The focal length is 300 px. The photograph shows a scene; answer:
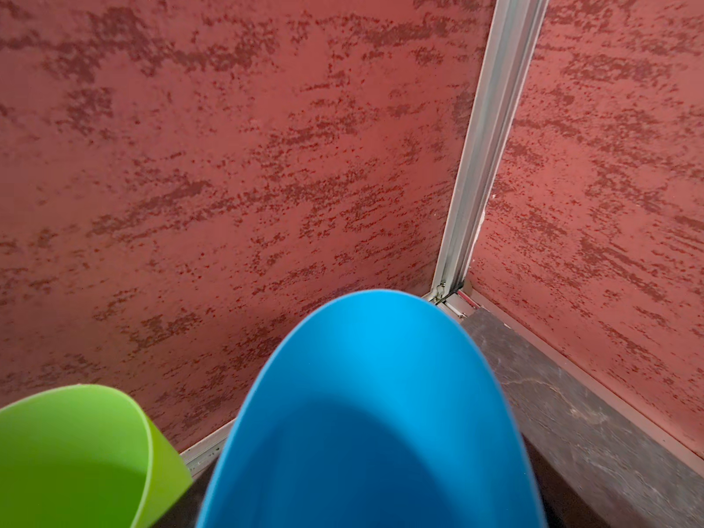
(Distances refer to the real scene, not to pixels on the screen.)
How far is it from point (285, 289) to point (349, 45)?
0.620 feet

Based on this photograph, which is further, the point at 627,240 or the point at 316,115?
the point at 627,240

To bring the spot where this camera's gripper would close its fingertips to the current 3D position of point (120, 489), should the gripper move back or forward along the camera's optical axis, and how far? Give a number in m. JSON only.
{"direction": "forward", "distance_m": 0.071}

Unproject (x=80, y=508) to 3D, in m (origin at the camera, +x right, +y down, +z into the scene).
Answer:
(-0.129, 0.110, 0.155)

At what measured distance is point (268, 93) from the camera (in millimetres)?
188

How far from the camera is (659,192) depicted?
0.735 feet

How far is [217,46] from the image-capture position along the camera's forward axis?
162mm

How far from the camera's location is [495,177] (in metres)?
0.346

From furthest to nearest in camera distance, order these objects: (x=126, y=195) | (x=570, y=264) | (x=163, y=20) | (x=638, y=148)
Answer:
(x=570, y=264), (x=638, y=148), (x=126, y=195), (x=163, y=20)

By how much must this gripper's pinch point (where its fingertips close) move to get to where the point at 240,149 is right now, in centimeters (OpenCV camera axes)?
(-7.8, -11.8, 10.0)

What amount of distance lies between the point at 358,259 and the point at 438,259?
0.161 m

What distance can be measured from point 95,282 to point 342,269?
0.190 metres

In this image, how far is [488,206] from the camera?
368mm

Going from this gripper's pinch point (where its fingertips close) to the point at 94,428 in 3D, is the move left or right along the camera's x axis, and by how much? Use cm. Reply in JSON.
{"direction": "left", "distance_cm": 12.1}

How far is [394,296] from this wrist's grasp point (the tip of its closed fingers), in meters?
0.041

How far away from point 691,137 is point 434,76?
20.1 centimetres

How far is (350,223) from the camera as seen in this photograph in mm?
288

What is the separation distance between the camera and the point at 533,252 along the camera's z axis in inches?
13.24

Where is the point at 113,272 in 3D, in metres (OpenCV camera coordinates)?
(-0.142, 0.005, 0.191)

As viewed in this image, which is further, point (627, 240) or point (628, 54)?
point (627, 240)

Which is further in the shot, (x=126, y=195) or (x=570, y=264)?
(x=570, y=264)

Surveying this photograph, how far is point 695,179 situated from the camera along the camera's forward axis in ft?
0.669

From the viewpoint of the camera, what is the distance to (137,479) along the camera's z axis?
16.8cm

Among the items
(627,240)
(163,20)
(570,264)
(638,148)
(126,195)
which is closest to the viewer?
(163,20)

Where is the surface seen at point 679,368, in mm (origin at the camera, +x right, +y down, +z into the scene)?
(306, 91, 251)

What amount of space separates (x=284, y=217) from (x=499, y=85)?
244mm

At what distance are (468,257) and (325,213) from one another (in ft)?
0.824
